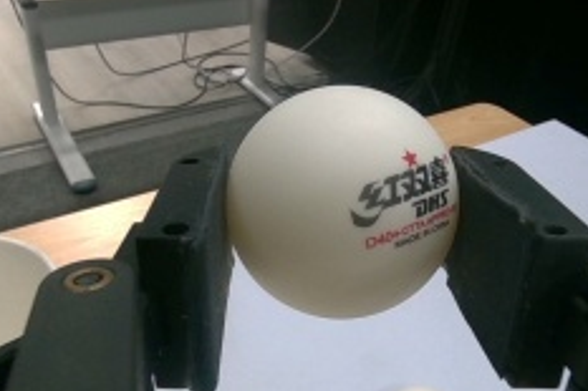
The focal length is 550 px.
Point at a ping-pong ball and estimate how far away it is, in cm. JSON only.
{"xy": [341, 215], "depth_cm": 9.6}
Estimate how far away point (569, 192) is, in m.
0.559
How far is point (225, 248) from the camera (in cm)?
10.5
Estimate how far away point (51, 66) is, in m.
2.128
